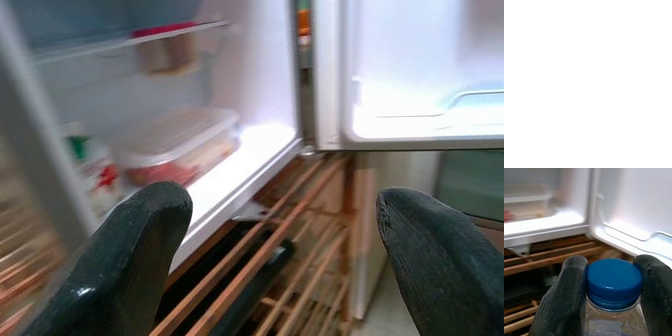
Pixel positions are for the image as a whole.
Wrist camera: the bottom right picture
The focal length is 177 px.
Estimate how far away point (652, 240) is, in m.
0.344
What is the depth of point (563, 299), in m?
0.062
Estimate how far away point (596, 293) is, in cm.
7.9
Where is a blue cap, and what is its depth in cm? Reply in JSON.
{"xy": [614, 283], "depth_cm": 7.9}
